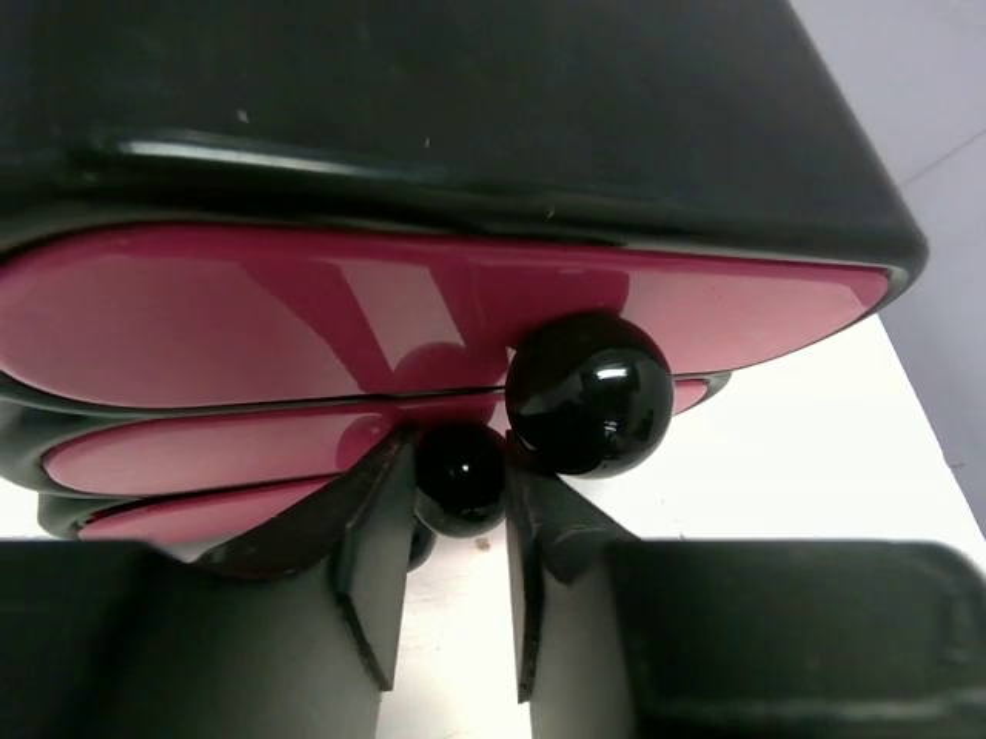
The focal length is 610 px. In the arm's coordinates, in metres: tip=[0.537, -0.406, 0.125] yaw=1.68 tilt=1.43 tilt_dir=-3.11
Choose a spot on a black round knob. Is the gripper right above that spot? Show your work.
Black round knob: pixel (590, 384)
Where the gripper would land: (459, 443)
Offset right in the picture: about -0.001 m
Offset up in the picture: about -0.011 m, ignoring height (the point only appears above the landing spot because of the viewpoint)
Picture right, in the arm's axes = (cos(yaw), sin(yaw)) = (cos(1.68), sin(1.68)) = (-0.109, 0.994)
Picture up, in the arm's axes = (-sin(yaw), cos(yaw)) = (-0.994, -0.109)
Move = offset right * picture right + offset up * picture up = -0.001 * (-0.109, 0.994) + (-0.011) * (-0.994, -0.109) = (0.011, 0.000) m
Target = tip + move = (0.537, -0.406) + (0.011, 0.000) = (0.548, -0.406) m
Length of the move = sqrt(0.011^2 + 0.000^2) = 0.011 m
Lined up (within 0.02 m)? 0.011 < 0.02, so yes
